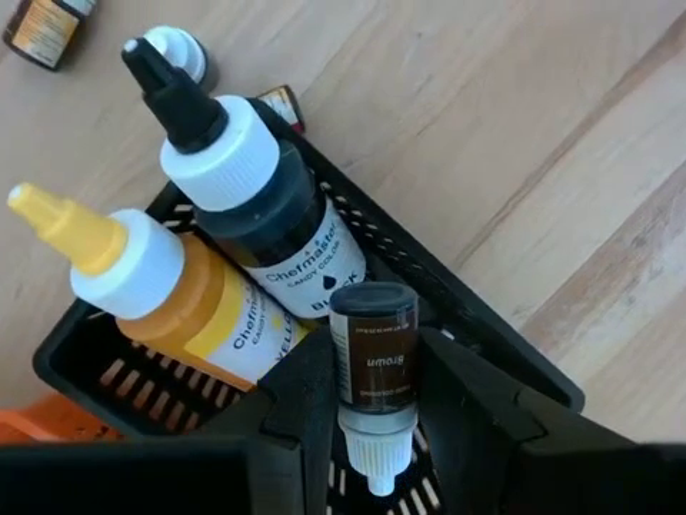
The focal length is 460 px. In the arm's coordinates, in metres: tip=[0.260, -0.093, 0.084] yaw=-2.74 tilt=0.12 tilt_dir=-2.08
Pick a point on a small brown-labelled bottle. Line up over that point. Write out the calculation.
Small brown-labelled bottle: at (375, 356)
Where the gripper would land: (372, 343)
Offset right in the picture: about -0.003 m
Offset up in the picture: about 0.007 m (measured parallel to the ground, though from here the point appears below the landing spot)
Picture right, in the arm's axes = (cos(yaw), sin(yaw)) = (cos(-2.74), sin(-2.74)) = (-0.920, -0.391)
Picture up, in the arm's axes = (-sin(yaw), cos(yaw)) = (0.391, -0.920)
Move = offset right * picture right + offset up * picture up = -0.003 * (-0.920, -0.391) + 0.007 * (0.391, -0.920) = (0.005, -0.005) m
New position = tip + move = (0.260, -0.093) + (0.005, -0.005) = (0.265, -0.098) m
Distance to move = sqrt(0.005^2 + (-0.005)^2) = 0.007 m
Lined up already (within 0.02 m)? 0.007 < 0.02, so yes
